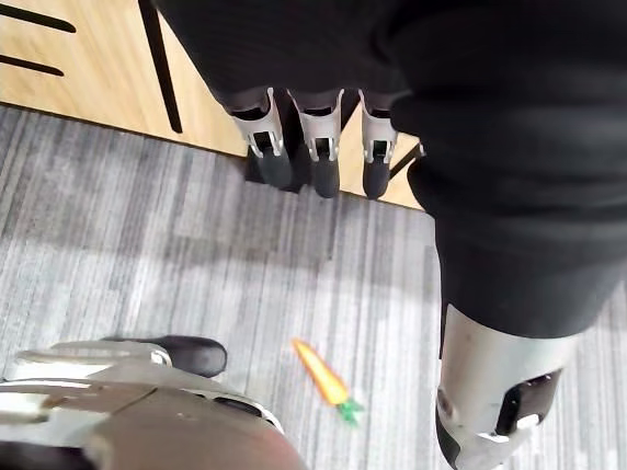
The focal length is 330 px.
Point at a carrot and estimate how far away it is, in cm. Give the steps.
Pixel: (332, 388)
Endpoints: (295, 339), (356, 421)
Size in the image = sqrt((356 - 295)**2 + (421 - 339)**2) = 102 px
Physical size ~ 20.1 cm
Depth = focal length * physical size / size in the image = 330 * 20.1 / 102 = 65.0 cm
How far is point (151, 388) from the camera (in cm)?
21.3
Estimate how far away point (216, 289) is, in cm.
60.0
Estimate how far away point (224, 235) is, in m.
0.619
